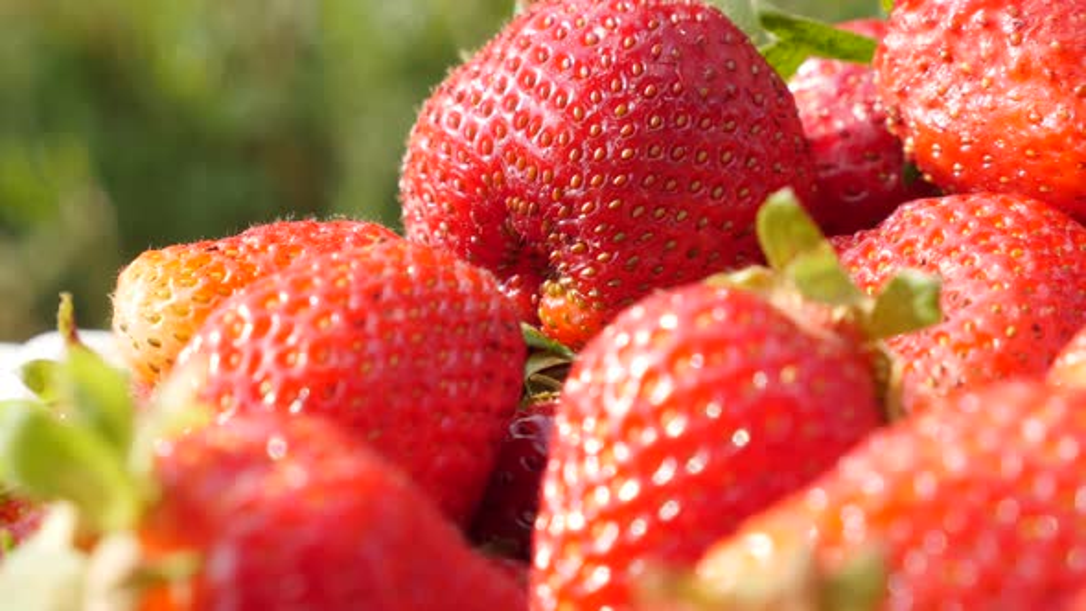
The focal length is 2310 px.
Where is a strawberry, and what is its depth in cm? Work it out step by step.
Location: (376, 357)
Opposite edges: (210, 317), (516, 394)
Size in pixels = sqrt((516 - 210)^2 + (394 - 317)^2) = 316 px
Real size ≈ 2.9 cm
Depth = focal length * real size / size in pixels = 2310 * 2.9 / 316 = 21.2 cm
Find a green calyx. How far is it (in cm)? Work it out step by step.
Location: (836, 289)
Opposite edges: (757, 230), (901, 334)
Size in pixels = sqrt((901 - 757)^2 + (334 - 230)^2) = 178 px
Real size ≈ 1.5 cm
Depth = focal length * real size / size in pixels = 2310 * 1.5 / 178 = 19.5 cm
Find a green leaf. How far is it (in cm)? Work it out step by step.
Location: (810, 43)
Opposite edges: (762, 26), (875, 48)
Size in pixels = sqrt((875 - 762)^2 + (48 - 26)^2) = 115 px
Real size ≈ 1.4 cm
Depth = focal length * real size / size in pixels = 2310 * 1.4 / 115 = 28.1 cm
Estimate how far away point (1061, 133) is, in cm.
24.4
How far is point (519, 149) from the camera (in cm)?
24.9
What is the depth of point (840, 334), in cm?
19.2
